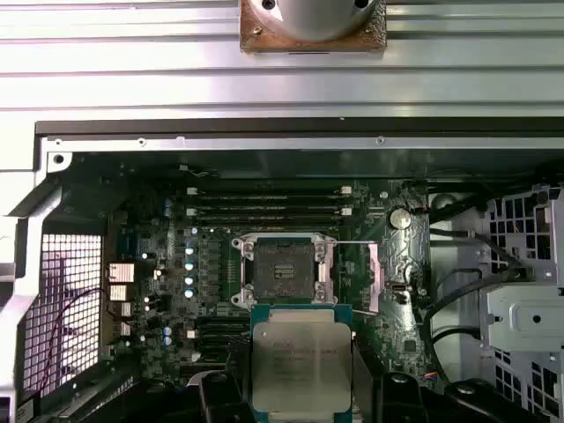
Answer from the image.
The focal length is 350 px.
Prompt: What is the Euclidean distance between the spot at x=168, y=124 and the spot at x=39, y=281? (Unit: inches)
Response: 5.0

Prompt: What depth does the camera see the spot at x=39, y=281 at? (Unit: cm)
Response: 21.5

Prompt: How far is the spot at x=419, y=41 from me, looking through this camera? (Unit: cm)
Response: 37.2

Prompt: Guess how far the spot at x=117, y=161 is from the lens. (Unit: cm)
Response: 27.0

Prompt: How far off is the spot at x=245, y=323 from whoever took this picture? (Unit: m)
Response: 0.338

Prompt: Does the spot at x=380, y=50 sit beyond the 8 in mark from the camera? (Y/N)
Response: Y

